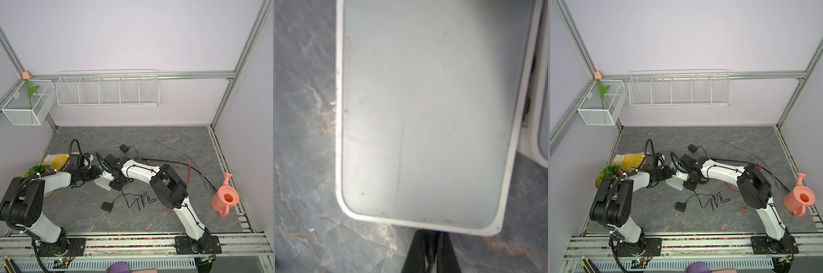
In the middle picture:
(1) Where is the black plug @ (x=429, y=253) left-right relative to the gripper fingers, and how far?
Solution: 0.1 cm right
